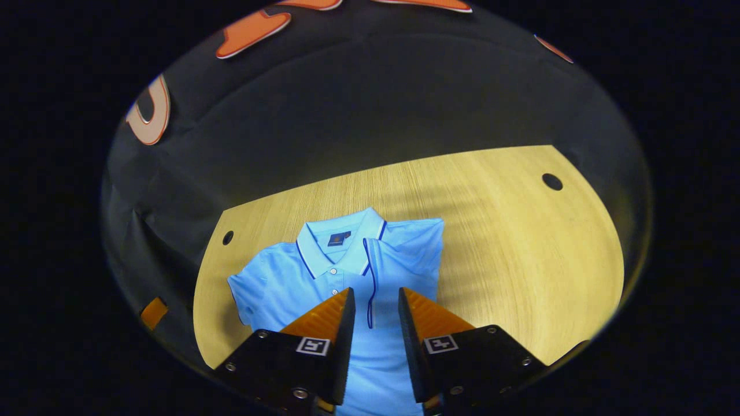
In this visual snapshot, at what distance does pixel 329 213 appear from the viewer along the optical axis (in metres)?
0.378

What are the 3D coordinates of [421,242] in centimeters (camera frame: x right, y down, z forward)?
(7.7, 5.1, 27.1)

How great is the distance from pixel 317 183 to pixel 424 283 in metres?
0.374

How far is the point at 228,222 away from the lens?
488mm

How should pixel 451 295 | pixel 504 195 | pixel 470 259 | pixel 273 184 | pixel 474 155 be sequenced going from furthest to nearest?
pixel 273 184, pixel 474 155, pixel 504 195, pixel 470 259, pixel 451 295

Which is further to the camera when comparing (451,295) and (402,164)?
(402,164)

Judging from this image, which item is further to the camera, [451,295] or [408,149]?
[408,149]

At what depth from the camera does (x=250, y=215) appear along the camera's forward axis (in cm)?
46.8

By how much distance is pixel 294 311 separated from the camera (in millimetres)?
250

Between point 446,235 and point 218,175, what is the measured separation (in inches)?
21.94

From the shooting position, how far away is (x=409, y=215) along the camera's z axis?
0.316 m

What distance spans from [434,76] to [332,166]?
0.308 m

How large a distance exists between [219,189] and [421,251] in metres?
0.589

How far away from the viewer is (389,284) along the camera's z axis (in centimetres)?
24.2

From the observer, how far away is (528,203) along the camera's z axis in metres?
0.243

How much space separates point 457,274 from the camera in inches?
8.63

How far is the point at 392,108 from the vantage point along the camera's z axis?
0.878 feet

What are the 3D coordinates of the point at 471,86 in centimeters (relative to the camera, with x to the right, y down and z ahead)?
(16.6, -23.7, 20.6)

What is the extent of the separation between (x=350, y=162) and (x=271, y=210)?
0.258 meters

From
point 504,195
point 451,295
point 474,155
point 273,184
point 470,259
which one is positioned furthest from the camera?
point 273,184

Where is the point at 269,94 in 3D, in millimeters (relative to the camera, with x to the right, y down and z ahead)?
(-161, -212, 204)

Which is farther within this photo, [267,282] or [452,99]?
[267,282]

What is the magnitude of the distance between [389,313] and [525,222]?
0.263 meters
